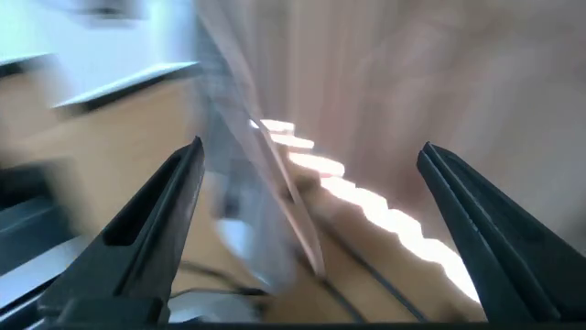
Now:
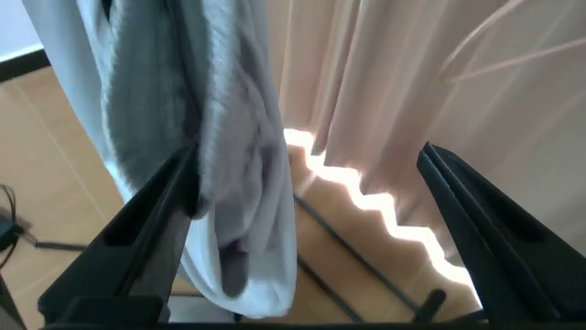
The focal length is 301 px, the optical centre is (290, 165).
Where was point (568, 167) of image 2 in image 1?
[558, 173]
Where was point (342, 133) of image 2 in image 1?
[357, 154]
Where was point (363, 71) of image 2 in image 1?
[369, 98]
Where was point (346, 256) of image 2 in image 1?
[365, 269]
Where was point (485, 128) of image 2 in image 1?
[479, 142]
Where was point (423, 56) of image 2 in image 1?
[416, 82]
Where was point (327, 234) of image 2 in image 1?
[347, 248]
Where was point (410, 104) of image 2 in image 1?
[412, 124]
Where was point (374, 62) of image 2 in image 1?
[378, 90]
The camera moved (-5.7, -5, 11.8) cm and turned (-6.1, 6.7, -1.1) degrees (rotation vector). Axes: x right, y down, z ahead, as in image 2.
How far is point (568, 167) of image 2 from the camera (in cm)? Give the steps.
Same point in image 1: (558, 173)
Lens distortion: small
Corrected for the turn = (558, 173) rotated by (6.1, -6.7, 1.1) degrees = (501, 146)
Shift in x = 501 - 568 = -67 px
Pixels from centre = 501 - 290 = 211 px
Depth = (focal length · move right - pixels from centre · move ahead) / shift = (301 · (-5.7) - 211 · 11.8) / (-67) = (-1715.7 - 2489.8) / (-67) = -4205.5 / (-67) = 62.8 cm
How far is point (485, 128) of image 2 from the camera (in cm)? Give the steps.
Same point in image 1: (479, 142)
Lens distortion: small
Corrected for the turn = (479, 142) rotated by (6.1, -6.7, 1.1) degrees = (436, 115)
Shift in x = 436 - 485 = -49 px
Pixels from centre = 436 - 290 = 146 px
Depth = (focal length · move right - pixels from centre · move ahead) / shift = (301 · (-5.7) - 146 · 11.8) / (-49) = (-1715.7 - 1722.8) / (-49) = -3438.5 / (-49) = 70.2 cm
